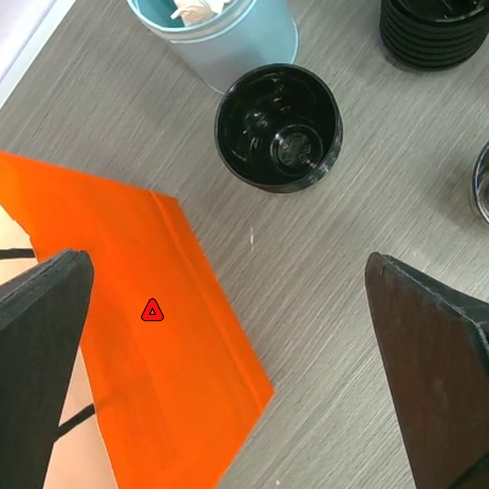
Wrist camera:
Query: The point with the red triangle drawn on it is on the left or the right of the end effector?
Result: Left.
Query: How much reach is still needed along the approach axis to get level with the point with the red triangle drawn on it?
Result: 56 millimeters.
